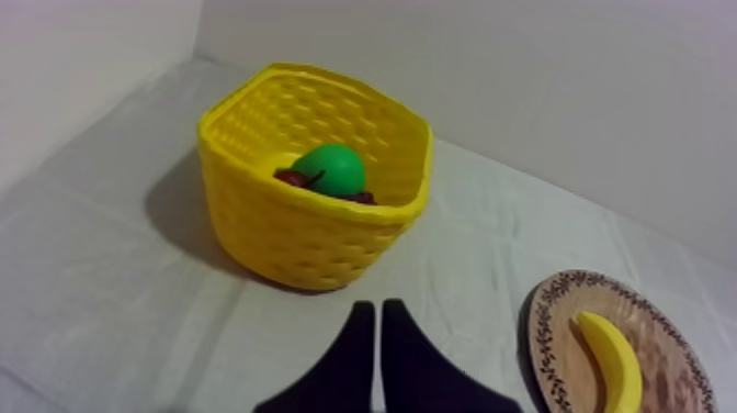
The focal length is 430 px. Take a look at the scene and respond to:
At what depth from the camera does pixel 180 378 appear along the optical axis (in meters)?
0.270

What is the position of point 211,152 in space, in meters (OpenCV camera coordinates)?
(-0.117, -0.043, 0.298)

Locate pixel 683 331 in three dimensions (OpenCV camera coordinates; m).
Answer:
(0.462, 0.177, 0.475)

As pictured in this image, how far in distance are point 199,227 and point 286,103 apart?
0.174 meters

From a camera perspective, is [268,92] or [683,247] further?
[683,247]

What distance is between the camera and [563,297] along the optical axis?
0.446m

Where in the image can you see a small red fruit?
(288,176)

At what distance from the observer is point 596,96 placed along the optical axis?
631 mm

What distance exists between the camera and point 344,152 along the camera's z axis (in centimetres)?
44.2

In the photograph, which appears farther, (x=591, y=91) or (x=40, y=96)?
(x=591, y=91)

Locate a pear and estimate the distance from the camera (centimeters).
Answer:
(333, 170), 42.2 centimeters

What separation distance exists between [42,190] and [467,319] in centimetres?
47.7

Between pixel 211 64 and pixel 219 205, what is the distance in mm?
513

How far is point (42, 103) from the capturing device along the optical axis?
387 millimetres

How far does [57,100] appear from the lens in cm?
41.5

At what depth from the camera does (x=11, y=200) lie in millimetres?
341

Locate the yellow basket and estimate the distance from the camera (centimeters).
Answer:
[296, 236], 31.9 centimeters

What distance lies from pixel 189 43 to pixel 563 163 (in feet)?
2.384

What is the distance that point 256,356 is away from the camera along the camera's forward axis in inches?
12.01

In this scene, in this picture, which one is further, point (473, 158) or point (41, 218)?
point (473, 158)
